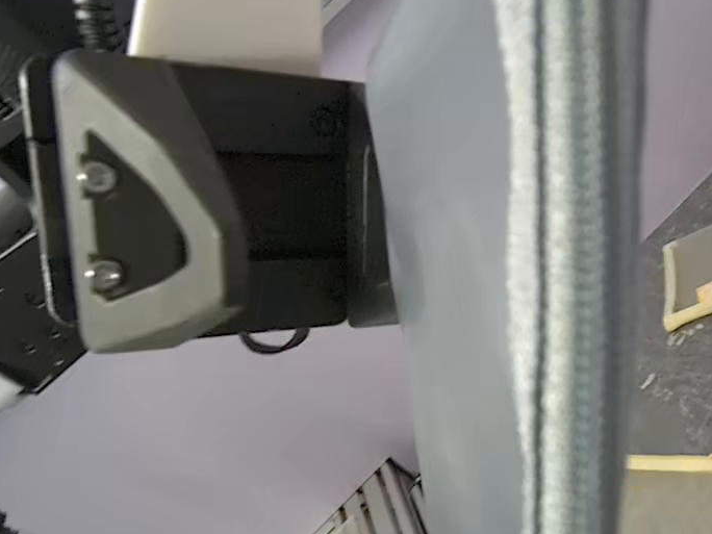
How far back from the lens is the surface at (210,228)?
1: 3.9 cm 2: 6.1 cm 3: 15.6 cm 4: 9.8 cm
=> 3
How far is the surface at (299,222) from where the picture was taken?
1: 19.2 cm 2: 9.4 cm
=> 1
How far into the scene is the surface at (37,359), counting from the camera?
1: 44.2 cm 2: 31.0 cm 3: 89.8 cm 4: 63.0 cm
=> 2
